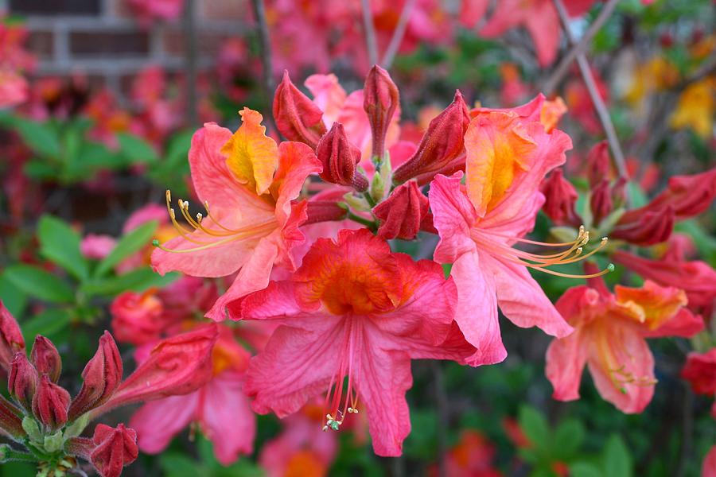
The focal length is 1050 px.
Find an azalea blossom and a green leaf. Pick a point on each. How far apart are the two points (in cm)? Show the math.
Azalea blossom: at (499, 227), depth ≈ 27.5 cm
Green leaf: at (127, 282), depth ≈ 33.7 cm
Offset in the image plane ≈ 11.2 cm
Depth offset = 33.7 - 27.5 = 6.2 cm
Distance = √(offset in the image plane² + depth offset²) = √(11.2² + 6.2²) = 12.8 cm
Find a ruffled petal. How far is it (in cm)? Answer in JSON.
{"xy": [477, 311], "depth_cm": 24.8}
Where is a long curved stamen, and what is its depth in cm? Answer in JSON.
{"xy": [542, 259], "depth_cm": 28.5}
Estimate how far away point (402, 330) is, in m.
0.263
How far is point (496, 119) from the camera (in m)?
0.256
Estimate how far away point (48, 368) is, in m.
0.259
